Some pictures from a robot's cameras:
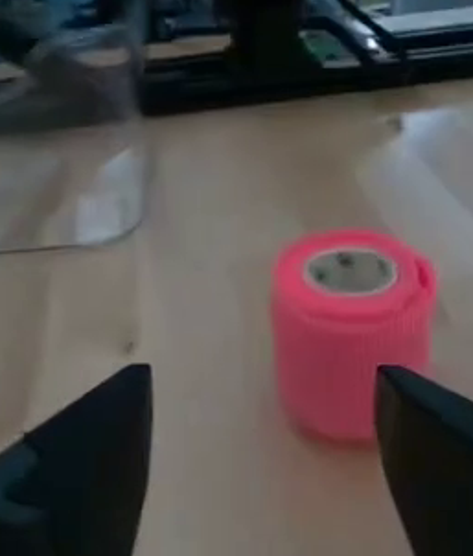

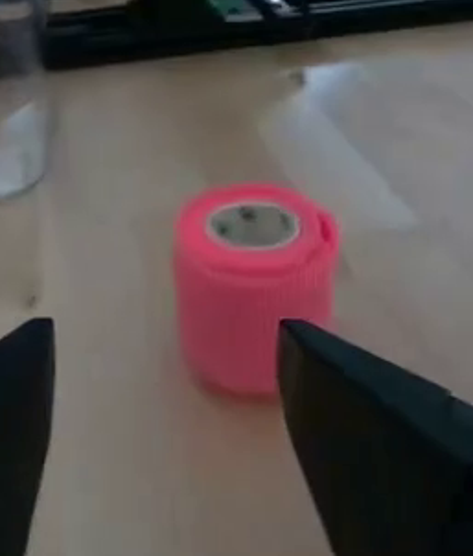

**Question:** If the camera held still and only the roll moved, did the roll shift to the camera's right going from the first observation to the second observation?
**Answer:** No

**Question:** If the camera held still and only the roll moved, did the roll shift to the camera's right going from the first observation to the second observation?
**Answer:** No

